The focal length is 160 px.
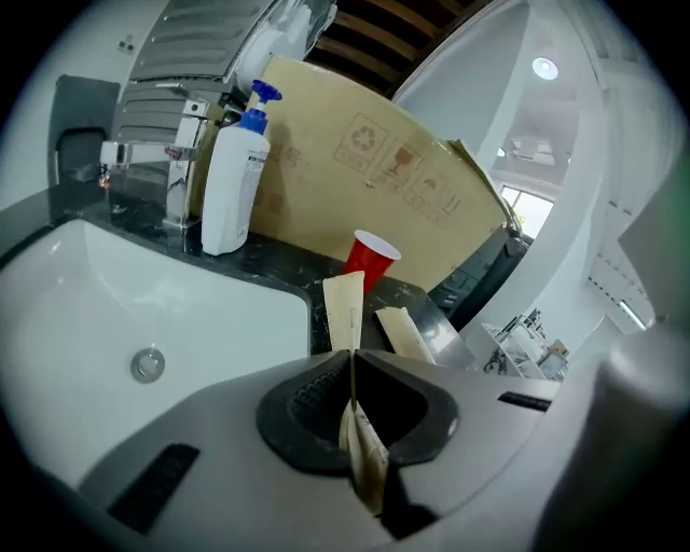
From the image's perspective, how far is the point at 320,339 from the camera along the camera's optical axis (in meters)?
0.151

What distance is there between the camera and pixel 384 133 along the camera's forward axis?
0.174 metres

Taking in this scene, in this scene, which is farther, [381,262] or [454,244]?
[454,244]

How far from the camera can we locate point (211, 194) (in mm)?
131

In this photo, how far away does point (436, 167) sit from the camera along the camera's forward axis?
7.94 inches

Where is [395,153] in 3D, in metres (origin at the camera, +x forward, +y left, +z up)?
(0.192, -0.066, 0.167)

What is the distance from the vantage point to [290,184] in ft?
0.702

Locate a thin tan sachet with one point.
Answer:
(348, 307)

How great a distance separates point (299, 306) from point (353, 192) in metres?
0.177

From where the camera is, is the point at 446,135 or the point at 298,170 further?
the point at 446,135

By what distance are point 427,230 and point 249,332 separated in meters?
0.305

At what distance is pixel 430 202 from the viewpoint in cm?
23.9

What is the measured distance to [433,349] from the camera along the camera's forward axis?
208 millimetres

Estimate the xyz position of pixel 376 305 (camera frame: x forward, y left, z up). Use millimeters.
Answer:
(235, -43, -48)

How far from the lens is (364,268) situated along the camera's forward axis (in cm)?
21.2

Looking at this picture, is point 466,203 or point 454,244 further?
point 454,244

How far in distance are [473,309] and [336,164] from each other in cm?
141.2

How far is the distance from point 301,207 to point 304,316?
0.543 ft
